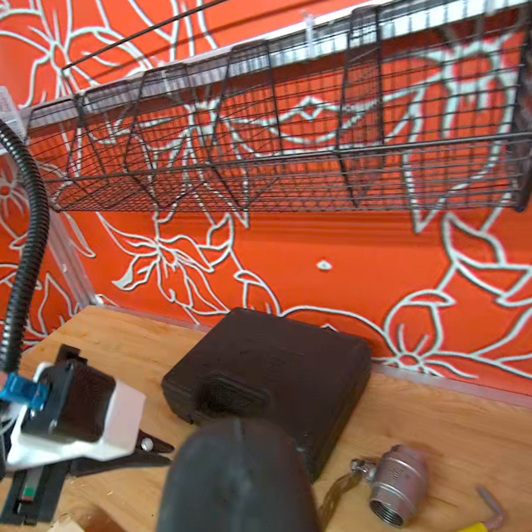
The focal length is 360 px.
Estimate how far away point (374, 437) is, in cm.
43.2
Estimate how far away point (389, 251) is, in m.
0.453
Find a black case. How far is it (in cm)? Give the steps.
Pixel: (275, 368)
Opposite edges: (198, 343), (349, 416)
Apparent span = √((349 - 198)² + (416 - 343)²) = 168 px
Actual span ≈ 23.3 cm
Depth = focal length · actual span / apparent span = 360 · 23.3 / 168 = 49.9 cm
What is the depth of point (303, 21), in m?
0.367
